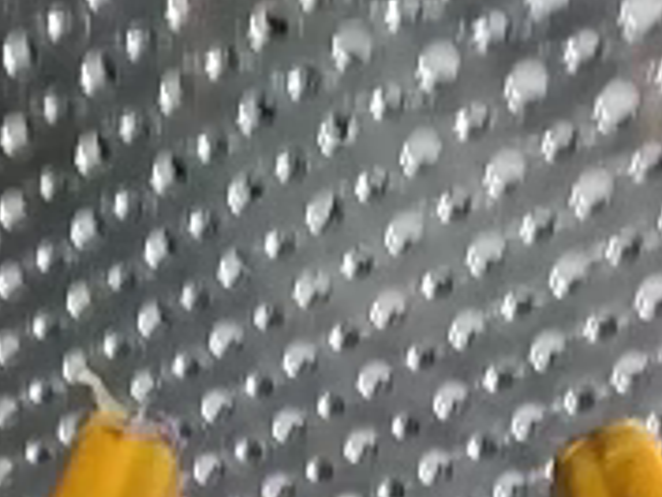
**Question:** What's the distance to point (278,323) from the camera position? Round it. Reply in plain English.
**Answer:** Measured from the camera, point (278,323) is 29 centimeters away.

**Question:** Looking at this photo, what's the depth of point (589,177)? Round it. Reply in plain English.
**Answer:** The distance from the camera to point (589,177) comes out to 25 centimeters.

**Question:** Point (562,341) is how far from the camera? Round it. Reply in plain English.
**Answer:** From where the picture was taken, point (562,341) is about 27 centimeters away.

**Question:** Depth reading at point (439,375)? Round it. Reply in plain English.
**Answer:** From the viewpoint of this photo, point (439,375) is 28 centimeters away.

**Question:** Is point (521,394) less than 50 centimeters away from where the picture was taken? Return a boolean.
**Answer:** true

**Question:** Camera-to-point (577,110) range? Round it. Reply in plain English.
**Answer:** From the lens, point (577,110) is about 25 centimeters away.

